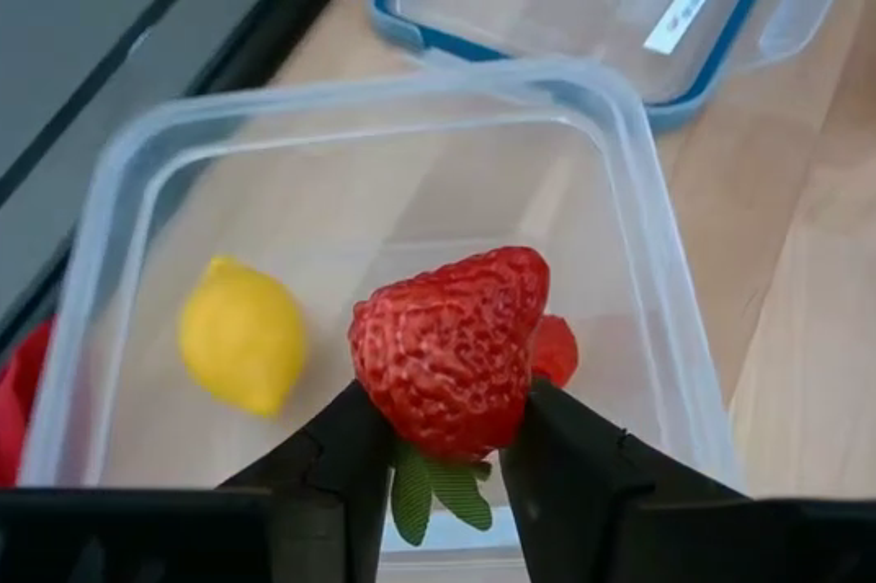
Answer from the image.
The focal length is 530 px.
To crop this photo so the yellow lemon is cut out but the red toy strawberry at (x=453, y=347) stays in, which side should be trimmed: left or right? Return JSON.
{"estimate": "left"}
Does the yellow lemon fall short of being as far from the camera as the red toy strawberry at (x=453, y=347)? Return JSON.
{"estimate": "no"}
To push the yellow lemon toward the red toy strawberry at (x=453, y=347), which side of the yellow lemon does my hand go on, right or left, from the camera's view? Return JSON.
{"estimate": "left"}
